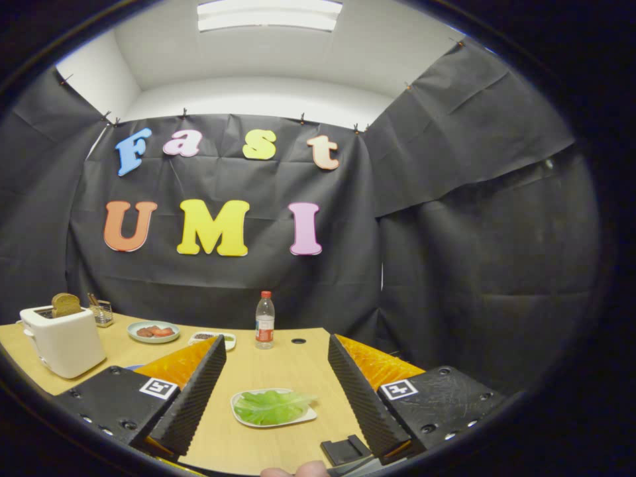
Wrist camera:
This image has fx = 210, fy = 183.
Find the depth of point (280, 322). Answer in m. Roughly 0.985 m from the viewpoint.
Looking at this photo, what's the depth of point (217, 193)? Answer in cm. I'd say 99.9 cm.
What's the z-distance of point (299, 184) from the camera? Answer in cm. 115.5 cm, roughly.
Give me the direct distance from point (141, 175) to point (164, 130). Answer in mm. Just about 386 mm.
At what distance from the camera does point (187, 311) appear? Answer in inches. Maybe 32.3 in.
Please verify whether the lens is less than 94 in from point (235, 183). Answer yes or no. yes
